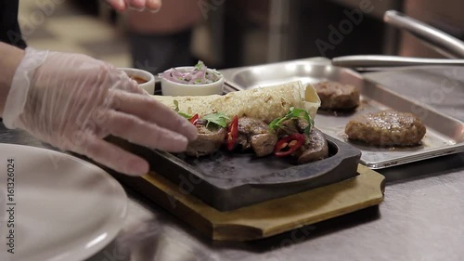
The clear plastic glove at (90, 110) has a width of 0.086 m.
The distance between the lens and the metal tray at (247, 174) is 1.071 m.
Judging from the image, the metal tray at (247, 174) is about 0.246 m long.
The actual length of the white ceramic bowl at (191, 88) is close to 0.071 m.
